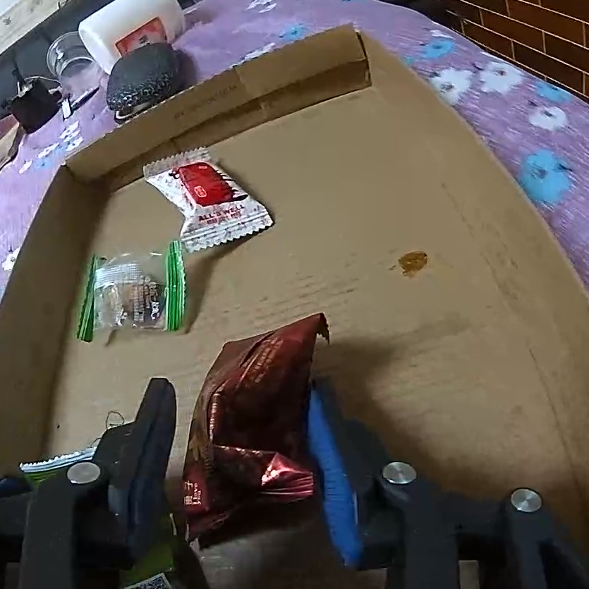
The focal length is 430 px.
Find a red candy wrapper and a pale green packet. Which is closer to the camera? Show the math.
Red candy wrapper: at (245, 454), depth ≈ 10.3 cm
Pale green packet: at (131, 291), depth ≈ 18.4 cm
Depths: 10.3 < 18.4
Closer to the camera: red candy wrapper
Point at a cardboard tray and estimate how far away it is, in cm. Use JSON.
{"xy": [484, 368], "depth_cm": 11.2}
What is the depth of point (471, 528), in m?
0.064
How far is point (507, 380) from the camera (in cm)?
10.6
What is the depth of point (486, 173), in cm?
11.7
